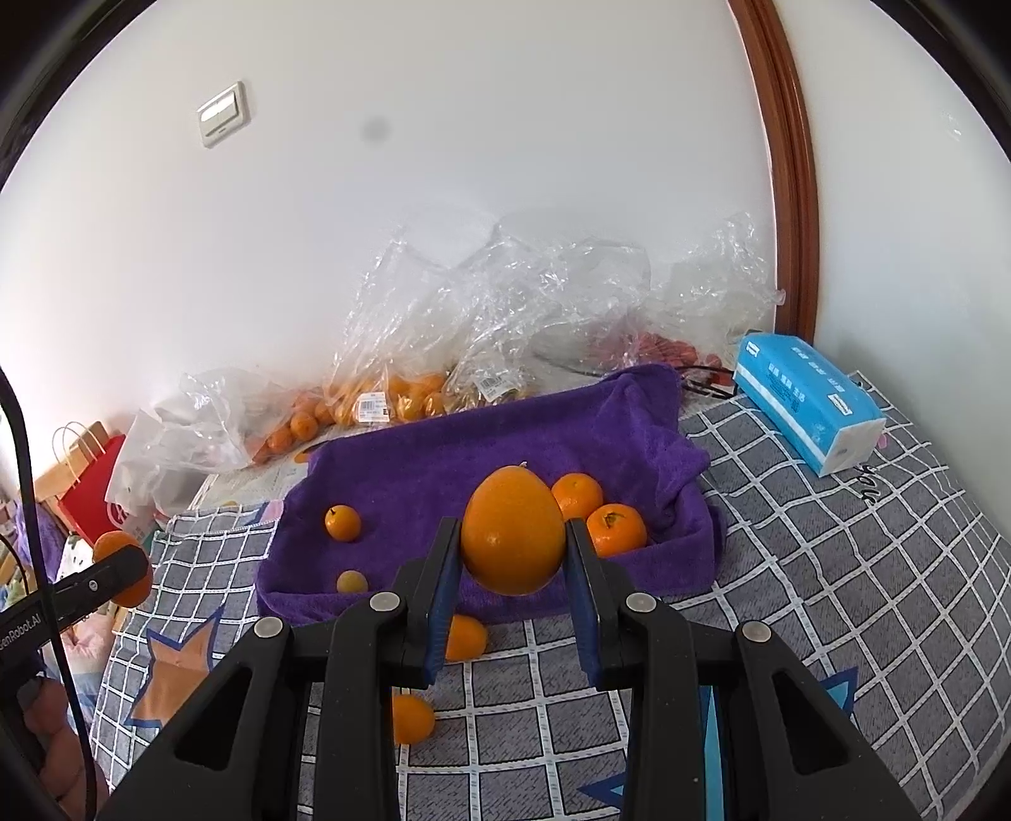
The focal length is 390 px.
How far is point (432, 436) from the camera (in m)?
0.390
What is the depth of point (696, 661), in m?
0.058
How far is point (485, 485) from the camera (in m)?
0.119
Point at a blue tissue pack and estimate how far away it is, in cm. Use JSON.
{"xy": [816, 406], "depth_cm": 24.7}
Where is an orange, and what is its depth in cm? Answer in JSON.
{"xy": [514, 528], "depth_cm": 10.4}
